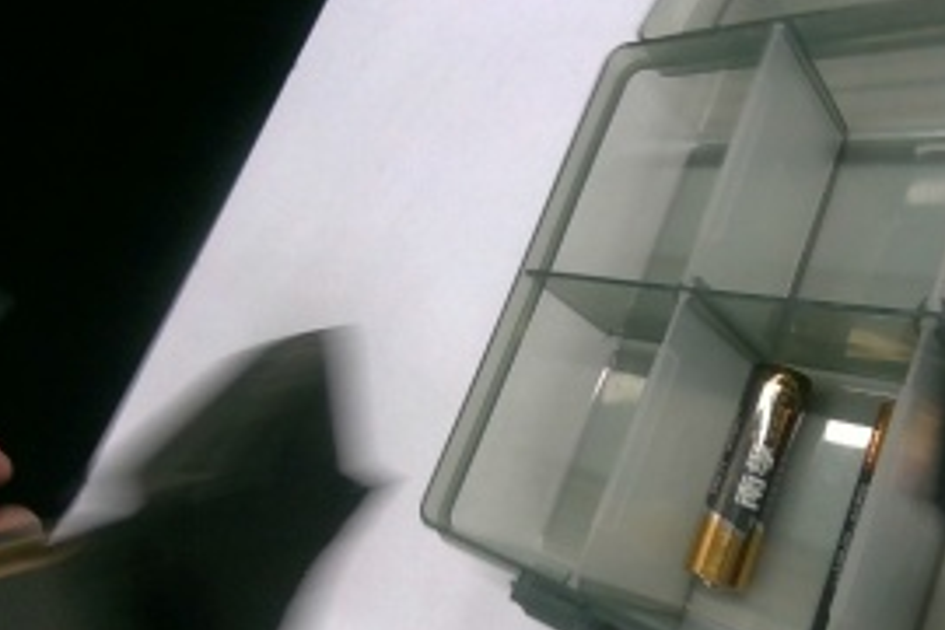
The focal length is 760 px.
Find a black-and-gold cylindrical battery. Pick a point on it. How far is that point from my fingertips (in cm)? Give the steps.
Where the fingertips would meet: at (643, 432), depth ≈ 11.2 cm
Black-and-gold cylindrical battery: at (778, 390), depth ≈ 16.7 cm
Forward = object depth − fingertip depth = 16.7 − 11.2 = 5.5 cm
Right of the fingertips ≈ 3.4 cm
Down from the fingertips ≈ -0.6 cm
Straight-line distance = √(forward² + right² + down²) = √(5.5² + 3.4² + (-0.6)²) = 6.5 cm
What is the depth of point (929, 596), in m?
0.146
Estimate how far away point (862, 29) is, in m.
0.155
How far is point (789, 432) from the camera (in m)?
0.168
